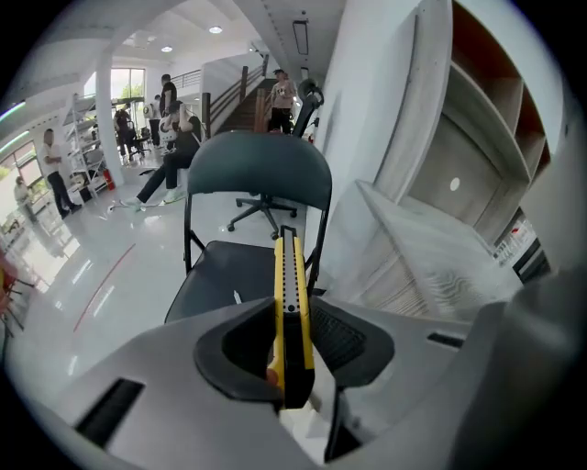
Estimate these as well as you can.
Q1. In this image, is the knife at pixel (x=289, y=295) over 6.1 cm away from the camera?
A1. yes

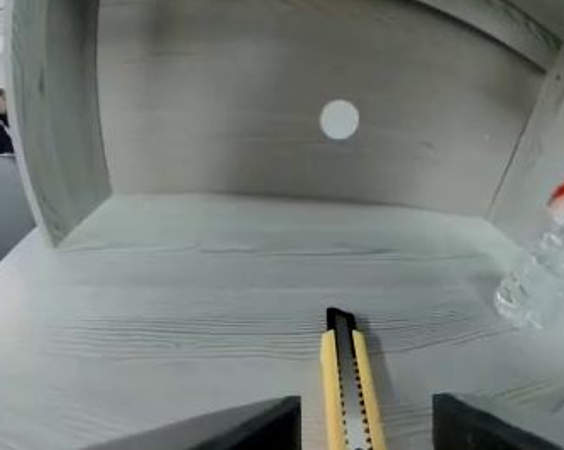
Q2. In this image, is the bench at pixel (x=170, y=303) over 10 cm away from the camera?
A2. yes

